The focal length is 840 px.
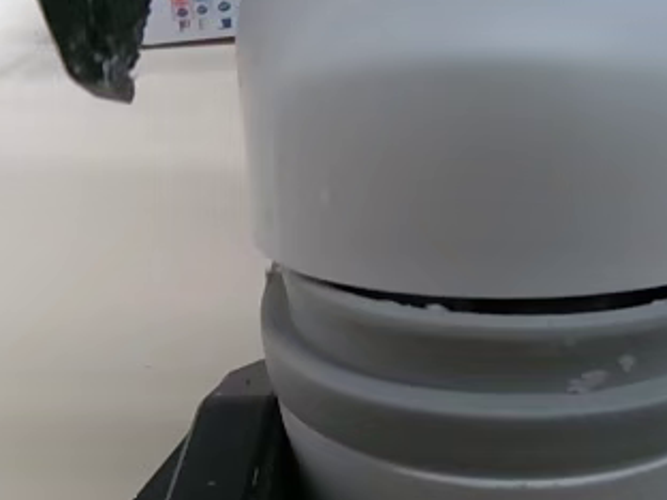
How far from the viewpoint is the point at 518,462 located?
0.194 feet

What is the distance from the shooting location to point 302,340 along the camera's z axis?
2.64 inches

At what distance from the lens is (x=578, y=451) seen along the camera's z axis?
0.192ft

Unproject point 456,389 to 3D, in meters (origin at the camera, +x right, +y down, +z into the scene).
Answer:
(0.009, 0.010, 0.060)

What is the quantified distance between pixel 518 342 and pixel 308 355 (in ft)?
0.057

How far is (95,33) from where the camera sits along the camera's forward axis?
0.073m

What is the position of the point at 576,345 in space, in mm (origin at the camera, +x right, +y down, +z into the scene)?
(17, 7, 57)

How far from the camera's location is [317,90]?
6.0 centimetres

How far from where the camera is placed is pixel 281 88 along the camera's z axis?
2.47 inches

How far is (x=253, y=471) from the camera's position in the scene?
68 mm

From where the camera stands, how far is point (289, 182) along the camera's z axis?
0.207 ft

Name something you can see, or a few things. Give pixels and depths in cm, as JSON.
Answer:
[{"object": "soap case", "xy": [505, 135], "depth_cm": 5.5}]

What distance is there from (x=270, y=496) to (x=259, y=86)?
0.108ft
